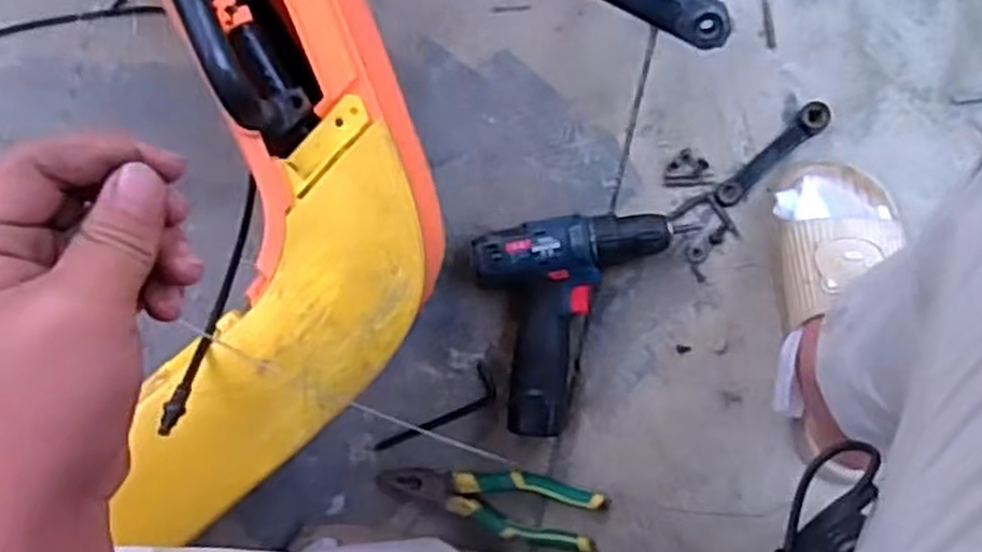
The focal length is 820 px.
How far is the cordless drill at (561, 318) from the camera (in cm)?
75.3
